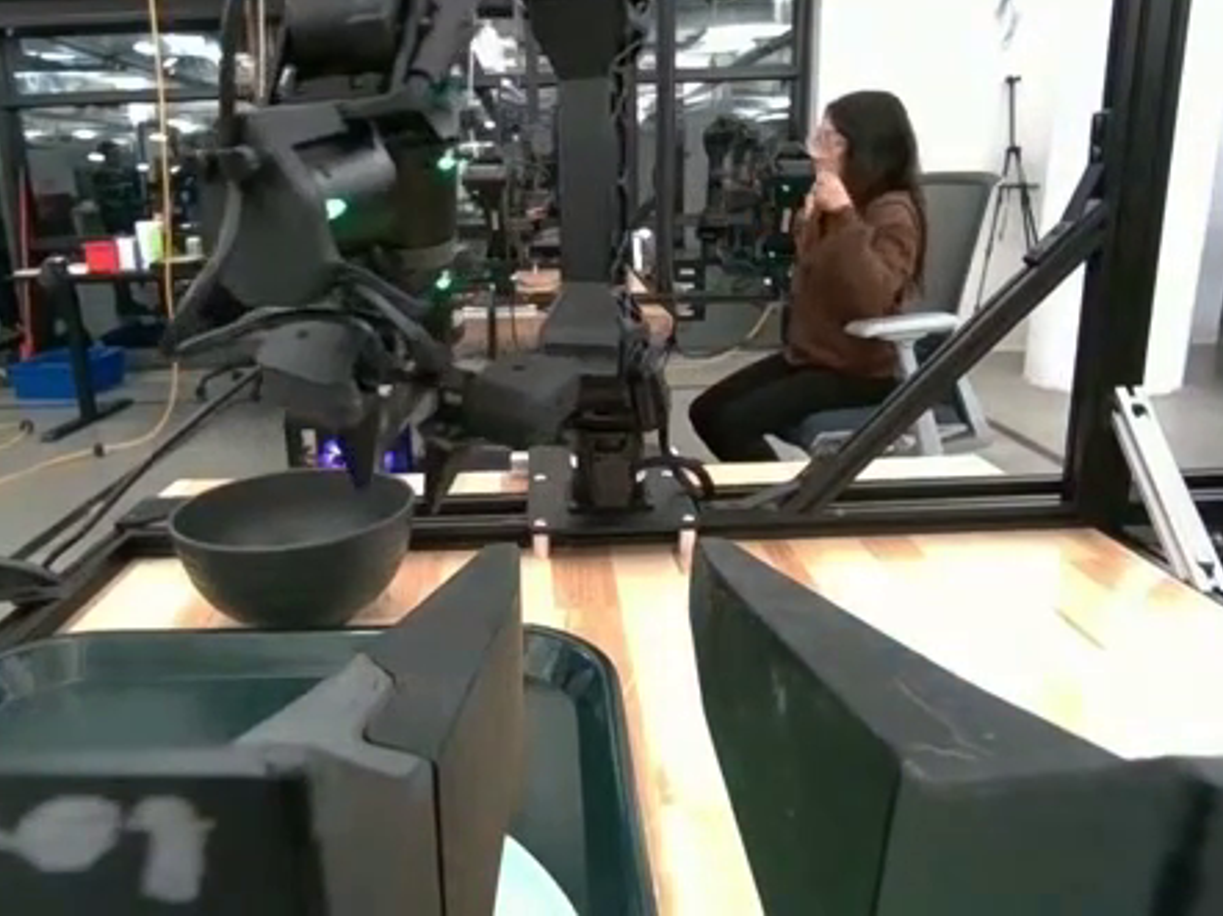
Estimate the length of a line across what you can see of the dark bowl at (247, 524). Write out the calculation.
Physical size ≈ 13.1 cm
Edge pixels: (175, 549), (405, 549)
Apparent size = 405 - 175 = 230 px
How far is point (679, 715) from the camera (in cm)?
45.0
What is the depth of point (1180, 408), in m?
3.55
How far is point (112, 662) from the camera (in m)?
0.49
